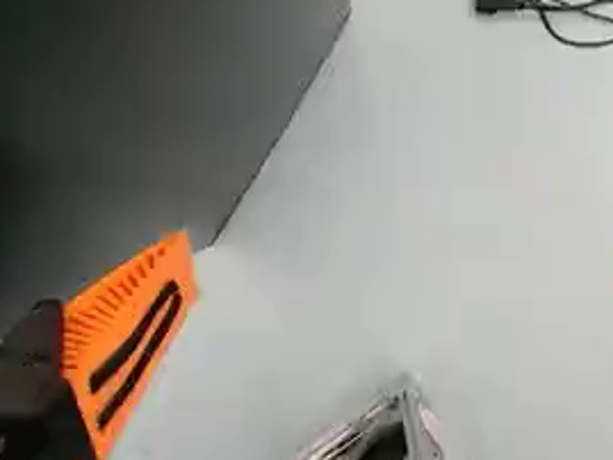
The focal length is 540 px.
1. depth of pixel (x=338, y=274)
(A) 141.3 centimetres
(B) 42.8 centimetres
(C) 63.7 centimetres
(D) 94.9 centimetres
D
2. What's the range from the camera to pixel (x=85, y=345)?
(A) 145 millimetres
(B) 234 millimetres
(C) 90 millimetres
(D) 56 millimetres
A
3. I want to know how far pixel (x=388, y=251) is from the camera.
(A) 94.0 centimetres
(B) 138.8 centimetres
A
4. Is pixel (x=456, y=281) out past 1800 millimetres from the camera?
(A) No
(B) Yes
A
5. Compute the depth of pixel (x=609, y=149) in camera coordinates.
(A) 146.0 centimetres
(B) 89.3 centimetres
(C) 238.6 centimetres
B
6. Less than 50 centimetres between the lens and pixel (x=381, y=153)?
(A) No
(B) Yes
A
